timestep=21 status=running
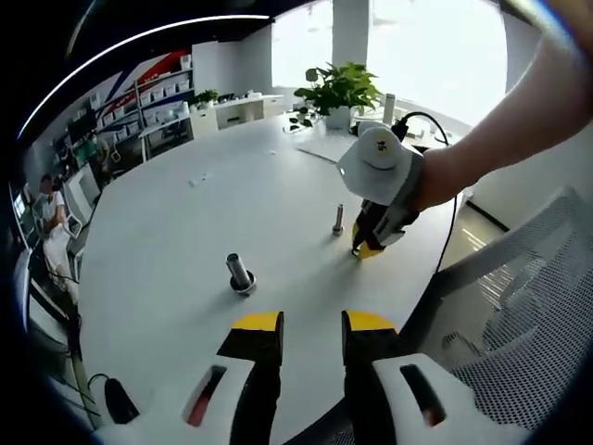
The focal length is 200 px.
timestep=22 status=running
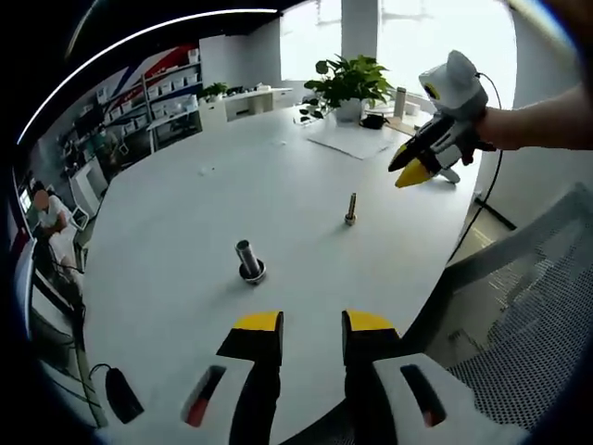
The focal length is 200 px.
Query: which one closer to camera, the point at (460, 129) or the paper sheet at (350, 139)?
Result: The point at (460, 129)
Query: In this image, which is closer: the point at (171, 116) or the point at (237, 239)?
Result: The point at (237, 239)
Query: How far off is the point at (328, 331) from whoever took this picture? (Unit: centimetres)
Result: Around 20.8 centimetres
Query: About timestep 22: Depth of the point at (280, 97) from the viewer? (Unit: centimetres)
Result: Around 283.7 centimetres
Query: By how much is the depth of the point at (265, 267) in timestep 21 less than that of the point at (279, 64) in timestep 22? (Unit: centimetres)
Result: 303.4 centimetres
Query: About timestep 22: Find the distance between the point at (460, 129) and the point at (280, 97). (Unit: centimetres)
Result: Around 345.9 centimetres
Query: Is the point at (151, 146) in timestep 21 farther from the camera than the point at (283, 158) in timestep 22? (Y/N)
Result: Y
